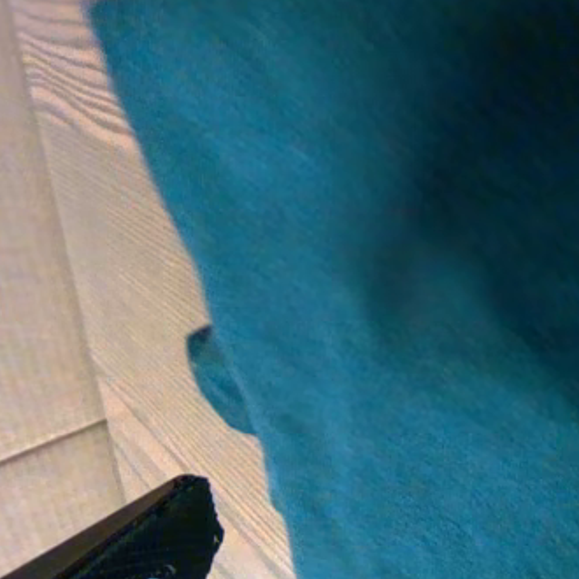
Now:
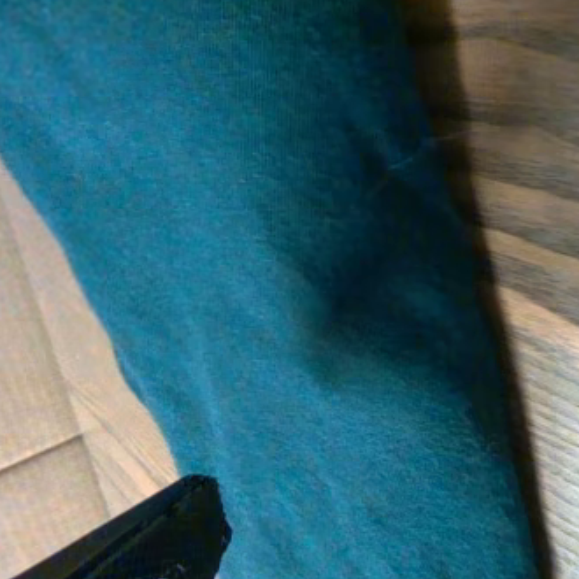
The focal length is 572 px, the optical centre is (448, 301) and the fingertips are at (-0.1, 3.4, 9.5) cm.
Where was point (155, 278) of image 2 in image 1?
[300, 306]
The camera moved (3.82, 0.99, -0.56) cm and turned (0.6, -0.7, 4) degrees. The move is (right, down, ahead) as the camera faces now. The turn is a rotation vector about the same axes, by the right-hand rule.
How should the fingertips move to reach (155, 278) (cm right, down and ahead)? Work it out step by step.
In image 1: (300, 306)
Lens distortion: small
With the camera's turn undone = (300, 306) rotated by (-0.6, 0.7, -4) degrees = (308, 322)
Parallax in x = 308 − 155 = 153 px
Pixels from centre = 308 − 448 = -140 px
Depth = (focal length × move right − pixels from centre × move ahead) / parallax = (572 × 3.82 − (-140) × (-0.56)) / 153 = (2185.04 − 78.4) / 153 = 2106.64 / 153 = 13.8 cm
Right of the camera = (x − centre x) × depth / focal length = (155 − 448) × 13.8 / 572 = -7.1 cm
Down from the camera = (y − centre y) × depth / focal length = (278 − 301) × 13.8 / 572 = -0.6 cm
From the fingertips = (right, down, depth) − fingertips = (-7.1, -0.6, 13.8) − (-0.1, 3.4, 9.5) = (-7.0, -4.0, 4.3) cm
Between the fingers? no
